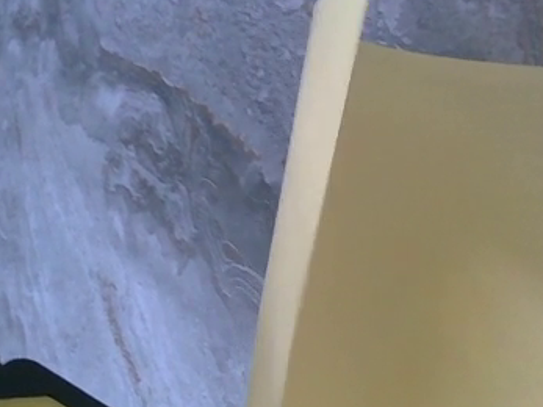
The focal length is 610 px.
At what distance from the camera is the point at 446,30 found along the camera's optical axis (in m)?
0.142

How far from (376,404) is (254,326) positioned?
70 mm

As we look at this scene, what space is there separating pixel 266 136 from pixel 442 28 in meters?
0.073

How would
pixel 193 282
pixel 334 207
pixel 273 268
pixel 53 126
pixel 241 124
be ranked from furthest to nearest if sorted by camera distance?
pixel 53 126
pixel 193 282
pixel 241 124
pixel 273 268
pixel 334 207

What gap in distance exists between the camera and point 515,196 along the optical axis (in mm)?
121

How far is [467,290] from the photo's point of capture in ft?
0.416

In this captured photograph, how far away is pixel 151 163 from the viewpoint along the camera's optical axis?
27.3cm

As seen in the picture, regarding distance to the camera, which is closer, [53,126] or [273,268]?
[273,268]

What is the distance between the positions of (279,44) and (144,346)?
0.154 meters

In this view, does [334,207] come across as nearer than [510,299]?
No

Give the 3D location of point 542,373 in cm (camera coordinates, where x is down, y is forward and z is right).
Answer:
(3.2, 11.5, 5.2)

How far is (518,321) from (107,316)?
241 mm

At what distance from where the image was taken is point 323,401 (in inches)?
5.93

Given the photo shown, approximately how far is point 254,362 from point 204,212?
62mm

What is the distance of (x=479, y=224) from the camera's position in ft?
0.412

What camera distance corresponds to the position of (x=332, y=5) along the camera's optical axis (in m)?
0.172

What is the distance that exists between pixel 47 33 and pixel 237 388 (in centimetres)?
29.4

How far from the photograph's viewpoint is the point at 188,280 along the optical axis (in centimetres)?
24.3

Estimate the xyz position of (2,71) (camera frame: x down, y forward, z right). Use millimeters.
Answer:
(-111, 519, -227)

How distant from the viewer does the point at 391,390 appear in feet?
0.455

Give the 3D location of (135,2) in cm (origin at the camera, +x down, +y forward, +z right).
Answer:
(-9.3, 28.9, -6.3)

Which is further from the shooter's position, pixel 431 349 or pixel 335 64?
pixel 335 64

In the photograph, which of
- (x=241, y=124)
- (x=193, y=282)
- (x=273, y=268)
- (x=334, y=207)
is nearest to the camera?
(x=334, y=207)
